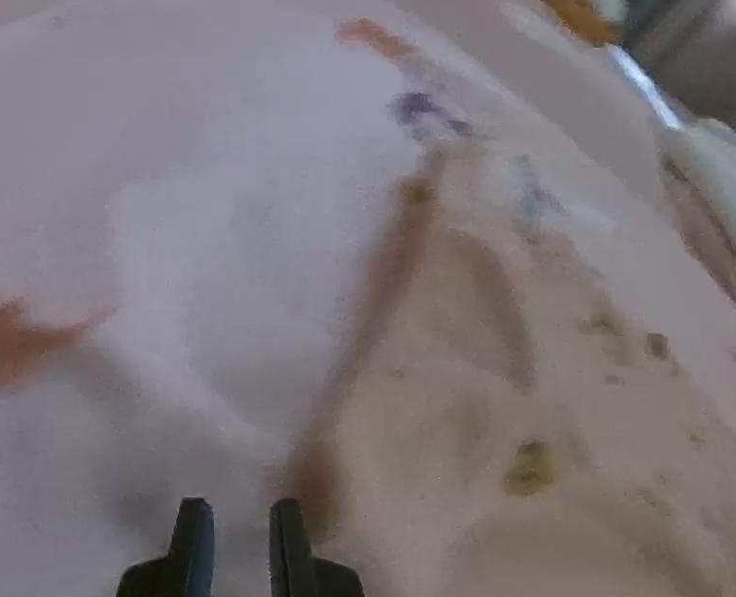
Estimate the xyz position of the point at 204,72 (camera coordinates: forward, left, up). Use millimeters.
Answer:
(232, 66, 98)

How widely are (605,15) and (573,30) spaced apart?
128 mm

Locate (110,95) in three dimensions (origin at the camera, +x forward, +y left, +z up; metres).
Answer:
(0.188, 0.088, 0.075)

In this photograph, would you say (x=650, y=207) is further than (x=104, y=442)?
Yes

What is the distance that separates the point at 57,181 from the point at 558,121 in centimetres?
50.5

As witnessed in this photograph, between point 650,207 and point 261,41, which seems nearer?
point 261,41

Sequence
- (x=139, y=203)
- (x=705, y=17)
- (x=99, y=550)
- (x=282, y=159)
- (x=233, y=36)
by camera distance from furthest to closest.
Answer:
(x=705, y=17)
(x=233, y=36)
(x=282, y=159)
(x=139, y=203)
(x=99, y=550)

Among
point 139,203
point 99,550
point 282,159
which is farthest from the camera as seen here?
point 282,159

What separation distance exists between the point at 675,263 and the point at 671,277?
0.039 metres

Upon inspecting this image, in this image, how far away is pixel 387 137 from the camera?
0.959 ft

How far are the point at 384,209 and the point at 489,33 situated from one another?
39.6 centimetres

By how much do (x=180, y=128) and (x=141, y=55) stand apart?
0.048m

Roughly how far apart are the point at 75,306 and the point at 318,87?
195mm

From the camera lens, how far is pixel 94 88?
18.5 cm

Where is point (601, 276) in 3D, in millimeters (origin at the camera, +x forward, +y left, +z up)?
(358, -151, 17)

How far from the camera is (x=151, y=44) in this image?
0.736ft

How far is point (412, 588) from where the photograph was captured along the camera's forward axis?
130 millimetres

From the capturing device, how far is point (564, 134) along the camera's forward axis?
1.764 feet

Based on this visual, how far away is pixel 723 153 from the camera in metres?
0.608

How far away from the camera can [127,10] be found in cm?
23.3

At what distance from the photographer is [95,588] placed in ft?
0.319

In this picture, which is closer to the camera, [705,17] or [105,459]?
[105,459]

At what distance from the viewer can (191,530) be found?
0.310 feet
